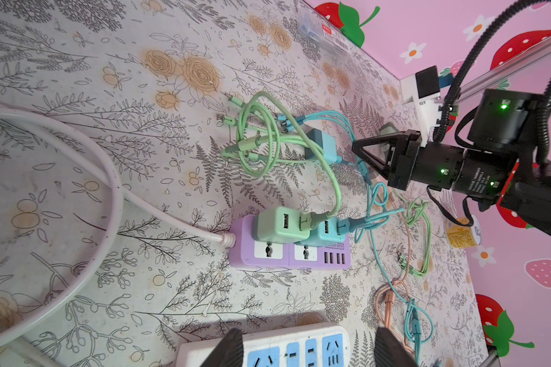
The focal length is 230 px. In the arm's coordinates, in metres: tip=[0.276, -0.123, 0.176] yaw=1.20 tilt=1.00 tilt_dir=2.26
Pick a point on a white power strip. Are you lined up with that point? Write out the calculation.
White power strip: at (300, 332)
Where the gripper would land if it went straight down: (196, 319)
Gap right in the picture ≈ 0.101 m
Gap up in the picture ≈ -0.015 m
Picture right, in the arm's axes = (cos(yaw), sin(yaw)) = (cos(1.20), sin(1.20)) = (0.362, 0.932)
Picture up, in the arm's axes = (-sin(yaw), cos(yaw)) = (-0.932, 0.362)
Move = gap right · picture right + gap up · picture up = 0.101 · (0.362, 0.932) + (-0.015) · (-0.932, 0.362) = (0.051, 0.089) m
Target = tip + move = (0.276, -0.123) + (0.051, 0.089) = (0.327, -0.034) m
Length of the move = √(0.051² + 0.089²) = 0.103 m
Lined up (within 0.02 m)? 0.103 ≥ 0.02, so no
